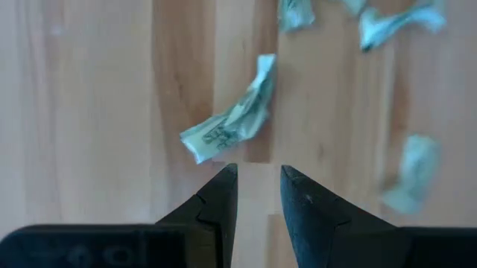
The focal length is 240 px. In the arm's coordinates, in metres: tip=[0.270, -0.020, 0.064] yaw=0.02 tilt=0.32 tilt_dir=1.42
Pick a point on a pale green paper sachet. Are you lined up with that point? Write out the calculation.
Pale green paper sachet: at (232, 126)
Going straight down, the gripper lands at: (248, 159)
Error right in the picture: about -0.012 m
Error up in the picture: about 0.024 m
Picture right, in the arm's axes = (cos(yaw), sin(yaw)) = (cos(0.02), sin(0.02)) = (1.000, 0.020)
Picture up, in the arm's axes = (-sin(yaw), cos(yaw)) = (-0.020, 1.000)
Move = error right * picture right + error up * picture up = -0.012 * (1.000, 0.020) + 0.024 * (-0.020, 1.000) = (-0.012, 0.024) m
Goal = tip + move = (0.270, -0.020) + (-0.012, 0.024) = (0.258, 0.004) m
Length of the move = sqrt((-0.012)^2 + 0.024^2) = 0.027 m
Lined up (within 0.02 m)? 0.027 >= 0.02, so no
